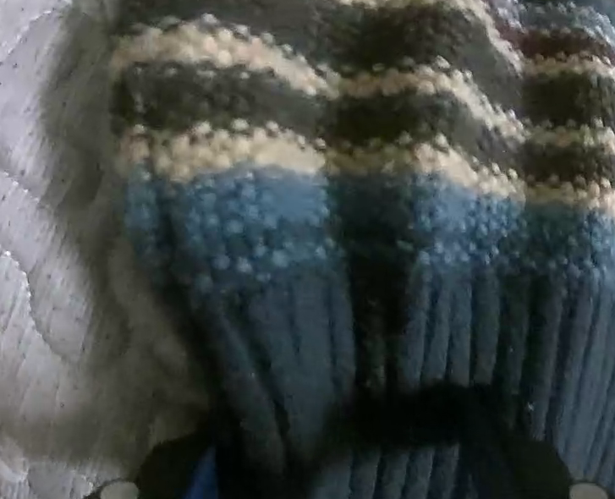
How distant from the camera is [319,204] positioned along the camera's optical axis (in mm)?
100

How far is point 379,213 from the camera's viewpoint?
100 mm

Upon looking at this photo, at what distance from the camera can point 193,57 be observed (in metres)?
0.088

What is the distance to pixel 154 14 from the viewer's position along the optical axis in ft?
0.293

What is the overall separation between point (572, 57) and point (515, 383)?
0.086m

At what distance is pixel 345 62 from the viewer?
4.10 inches

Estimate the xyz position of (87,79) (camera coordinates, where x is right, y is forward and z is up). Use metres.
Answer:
(-0.047, 0.099, 0.036)

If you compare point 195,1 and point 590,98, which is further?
point 590,98

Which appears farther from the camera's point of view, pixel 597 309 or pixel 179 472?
pixel 597 309

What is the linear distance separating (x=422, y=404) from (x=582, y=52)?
10.0cm

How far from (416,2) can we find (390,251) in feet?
0.183

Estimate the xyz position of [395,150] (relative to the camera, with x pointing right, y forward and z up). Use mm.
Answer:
(17, 99, 19)

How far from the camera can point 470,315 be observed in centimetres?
10.5

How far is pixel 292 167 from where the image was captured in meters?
0.097

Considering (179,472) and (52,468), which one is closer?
(179,472)

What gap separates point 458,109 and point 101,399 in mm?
98

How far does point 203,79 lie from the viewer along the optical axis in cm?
8.9

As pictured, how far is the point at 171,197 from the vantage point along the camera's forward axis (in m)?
0.089

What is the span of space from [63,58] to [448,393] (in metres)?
0.109

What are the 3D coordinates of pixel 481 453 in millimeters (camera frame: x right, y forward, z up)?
(34, 92, -40)

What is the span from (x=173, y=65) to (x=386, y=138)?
0.043m
